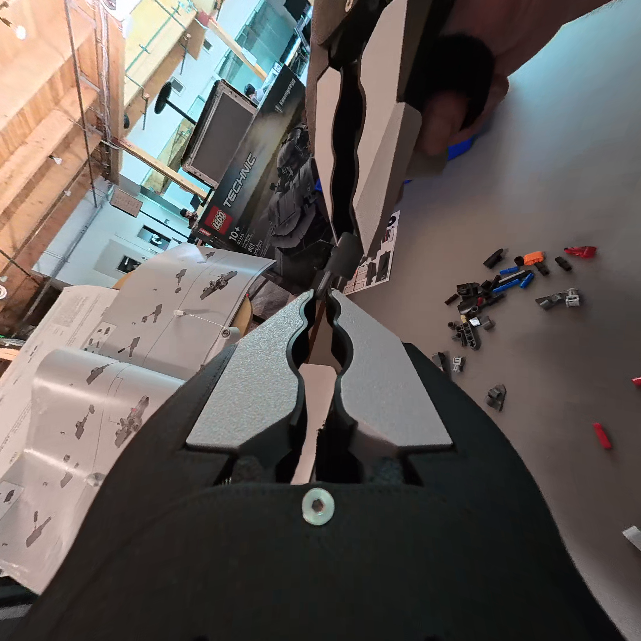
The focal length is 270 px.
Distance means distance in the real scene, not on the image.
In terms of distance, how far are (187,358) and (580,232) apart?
0.44 m

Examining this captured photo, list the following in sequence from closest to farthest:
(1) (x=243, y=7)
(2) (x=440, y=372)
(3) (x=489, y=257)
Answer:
(2) (x=440, y=372)
(3) (x=489, y=257)
(1) (x=243, y=7)

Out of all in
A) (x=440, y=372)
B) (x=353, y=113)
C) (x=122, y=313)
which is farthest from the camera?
(x=122, y=313)

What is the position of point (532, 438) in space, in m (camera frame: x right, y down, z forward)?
(0.167, 0.093, 0.212)

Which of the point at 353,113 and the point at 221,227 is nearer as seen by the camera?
the point at 353,113

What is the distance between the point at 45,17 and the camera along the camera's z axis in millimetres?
3382

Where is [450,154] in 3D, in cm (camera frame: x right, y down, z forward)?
(20.3, -25.9, 41.9)

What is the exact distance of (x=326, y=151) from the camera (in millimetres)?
149

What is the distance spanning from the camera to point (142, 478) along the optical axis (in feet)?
0.19

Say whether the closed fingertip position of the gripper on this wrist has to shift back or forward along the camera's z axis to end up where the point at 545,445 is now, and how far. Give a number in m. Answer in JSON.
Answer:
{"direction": "forward", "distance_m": 0.053}

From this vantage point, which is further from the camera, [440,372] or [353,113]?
[353,113]

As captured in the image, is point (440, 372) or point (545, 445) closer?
point (440, 372)

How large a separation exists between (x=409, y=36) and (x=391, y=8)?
0.066 ft

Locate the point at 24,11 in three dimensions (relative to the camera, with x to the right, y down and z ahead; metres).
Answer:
(-3.397, -3.542, 3.083)

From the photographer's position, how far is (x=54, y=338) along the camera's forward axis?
41.9cm

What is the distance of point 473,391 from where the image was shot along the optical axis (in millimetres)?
260

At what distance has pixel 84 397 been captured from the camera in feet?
1.04

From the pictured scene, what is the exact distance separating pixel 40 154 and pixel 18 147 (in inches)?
9.01

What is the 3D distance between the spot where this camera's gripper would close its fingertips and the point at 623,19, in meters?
0.49

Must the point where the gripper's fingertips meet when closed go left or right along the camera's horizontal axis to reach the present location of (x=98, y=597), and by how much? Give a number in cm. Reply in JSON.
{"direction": "left", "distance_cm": 3.3}

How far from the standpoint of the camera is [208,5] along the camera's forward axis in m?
4.94

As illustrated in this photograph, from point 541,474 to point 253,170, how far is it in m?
0.60

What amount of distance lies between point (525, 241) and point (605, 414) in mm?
177

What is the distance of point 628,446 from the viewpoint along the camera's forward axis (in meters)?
0.17

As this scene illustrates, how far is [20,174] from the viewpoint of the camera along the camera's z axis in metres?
4.05

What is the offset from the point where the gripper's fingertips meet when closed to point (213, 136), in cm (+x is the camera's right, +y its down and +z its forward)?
(-30.1, -50.1, 60.3)

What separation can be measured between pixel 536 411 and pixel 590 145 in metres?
0.28
